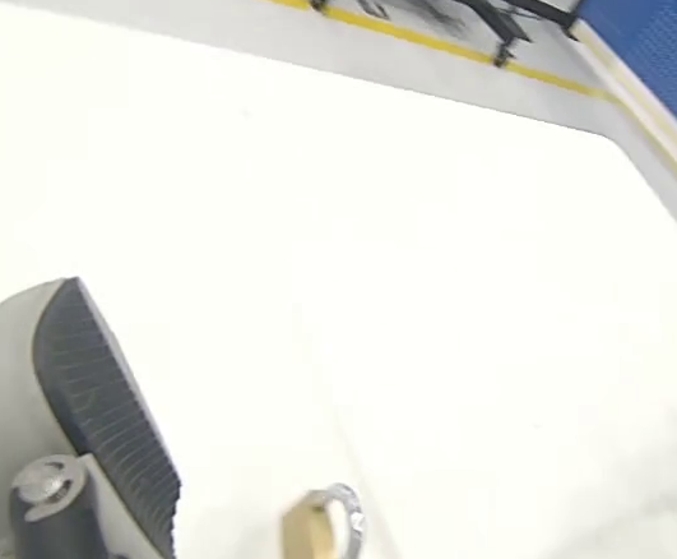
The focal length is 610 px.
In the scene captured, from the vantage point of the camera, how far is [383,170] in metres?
0.504

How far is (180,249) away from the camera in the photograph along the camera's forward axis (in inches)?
14.30

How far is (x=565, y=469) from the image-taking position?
389 mm

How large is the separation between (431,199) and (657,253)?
0.325 m

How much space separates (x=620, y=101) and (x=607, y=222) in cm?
301.8

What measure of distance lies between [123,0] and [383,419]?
5.798 feet

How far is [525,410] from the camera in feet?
1.336

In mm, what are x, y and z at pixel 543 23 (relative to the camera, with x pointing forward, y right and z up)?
(3443, 1185, 1491)

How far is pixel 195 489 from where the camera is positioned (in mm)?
284

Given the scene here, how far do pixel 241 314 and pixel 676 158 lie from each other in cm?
334.9

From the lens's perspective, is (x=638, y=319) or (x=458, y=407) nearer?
(x=458, y=407)

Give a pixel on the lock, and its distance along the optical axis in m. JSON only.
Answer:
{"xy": [310, 548], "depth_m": 0.257}

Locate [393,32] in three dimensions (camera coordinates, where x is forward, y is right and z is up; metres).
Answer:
(2.432, 0.218, 0.976)

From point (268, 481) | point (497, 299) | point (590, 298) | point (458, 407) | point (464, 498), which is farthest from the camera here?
point (590, 298)

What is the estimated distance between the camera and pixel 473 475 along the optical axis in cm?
35.5

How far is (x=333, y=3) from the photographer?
2357 mm

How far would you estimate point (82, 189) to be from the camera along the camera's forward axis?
0.359m

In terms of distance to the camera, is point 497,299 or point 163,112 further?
point 497,299
